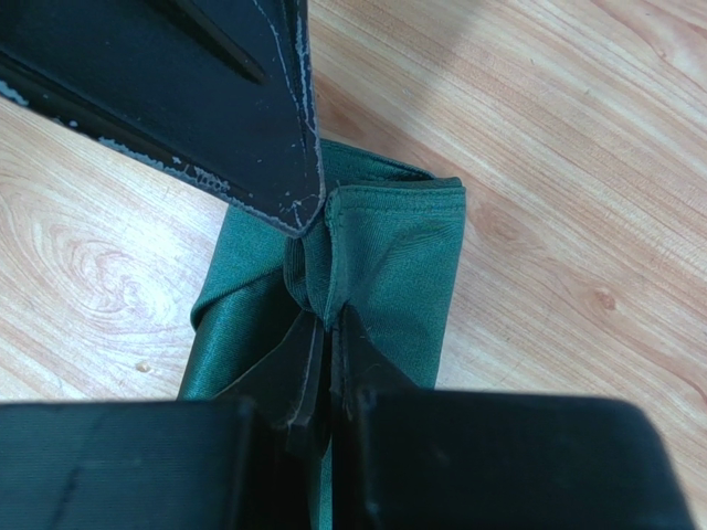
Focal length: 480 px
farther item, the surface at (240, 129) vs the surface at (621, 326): the surface at (621, 326)
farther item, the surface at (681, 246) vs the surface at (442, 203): the surface at (681, 246)
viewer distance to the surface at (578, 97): 7.2 inches
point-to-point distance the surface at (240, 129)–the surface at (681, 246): 6.9 inches
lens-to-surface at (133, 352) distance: 6.9 inches
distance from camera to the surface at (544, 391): 7.4 inches
